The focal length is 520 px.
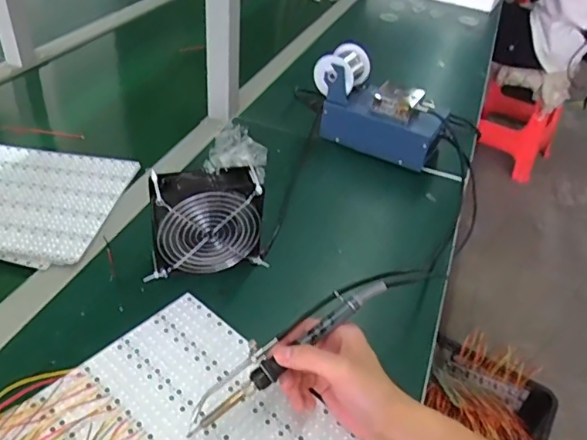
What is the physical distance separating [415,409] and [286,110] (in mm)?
573

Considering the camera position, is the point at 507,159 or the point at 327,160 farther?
the point at 507,159

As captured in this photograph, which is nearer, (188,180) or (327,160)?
(188,180)

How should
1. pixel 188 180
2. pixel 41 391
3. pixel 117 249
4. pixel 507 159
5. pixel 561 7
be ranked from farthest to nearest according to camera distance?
pixel 507 159 > pixel 561 7 > pixel 117 249 > pixel 188 180 > pixel 41 391

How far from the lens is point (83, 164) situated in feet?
2.473

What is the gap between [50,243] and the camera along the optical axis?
1.978ft

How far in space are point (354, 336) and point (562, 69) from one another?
1.866 metres

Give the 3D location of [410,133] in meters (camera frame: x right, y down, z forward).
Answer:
(0.174, -0.128, 0.787)

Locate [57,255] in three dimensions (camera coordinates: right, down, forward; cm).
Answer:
(-27.0, 4.1, 58.8)

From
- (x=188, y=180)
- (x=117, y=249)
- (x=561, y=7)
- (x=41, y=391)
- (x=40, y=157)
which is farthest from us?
(x=561, y=7)

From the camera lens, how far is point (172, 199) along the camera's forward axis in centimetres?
55.4

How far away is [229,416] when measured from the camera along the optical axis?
1.551ft

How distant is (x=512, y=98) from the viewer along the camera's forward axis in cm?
224.5

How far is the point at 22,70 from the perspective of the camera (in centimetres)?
101.1

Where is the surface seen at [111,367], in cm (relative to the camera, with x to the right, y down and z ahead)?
(-17.5, 14.3, 49.8)

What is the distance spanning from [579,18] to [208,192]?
67.77 inches

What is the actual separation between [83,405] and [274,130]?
53.9 centimetres

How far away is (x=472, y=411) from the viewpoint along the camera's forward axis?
1.120m

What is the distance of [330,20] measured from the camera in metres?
1.297

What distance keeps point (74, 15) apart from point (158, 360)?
173.1cm

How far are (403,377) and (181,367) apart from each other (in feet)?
0.711

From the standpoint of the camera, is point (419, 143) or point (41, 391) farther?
point (419, 143)

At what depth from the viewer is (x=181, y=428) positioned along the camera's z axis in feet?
1.508
